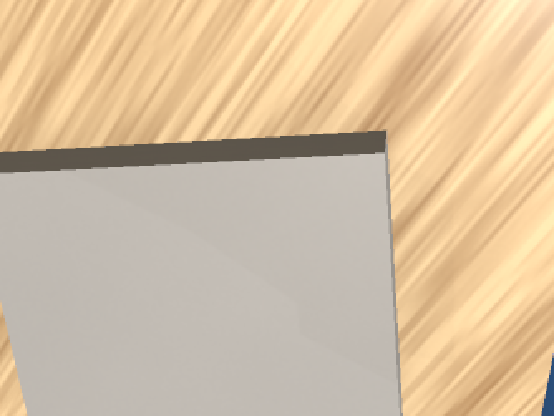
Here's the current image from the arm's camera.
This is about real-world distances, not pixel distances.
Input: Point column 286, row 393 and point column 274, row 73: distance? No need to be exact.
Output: It's about 4 centimeters.
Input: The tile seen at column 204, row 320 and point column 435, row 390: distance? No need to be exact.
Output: It's about 4 centimeters.
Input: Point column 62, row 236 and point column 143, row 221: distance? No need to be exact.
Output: It's about 1 centimeter.
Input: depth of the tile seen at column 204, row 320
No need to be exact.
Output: Around 14 centimeters.
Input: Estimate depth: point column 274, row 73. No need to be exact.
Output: Roughly 14 centimeters from the viewpoint.
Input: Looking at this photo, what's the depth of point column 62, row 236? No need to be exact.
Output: The camera is 14 centimeters from point column 62, row 236.
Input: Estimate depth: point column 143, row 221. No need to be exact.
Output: Close to 14 centimeters.
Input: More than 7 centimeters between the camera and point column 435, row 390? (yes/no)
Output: yes
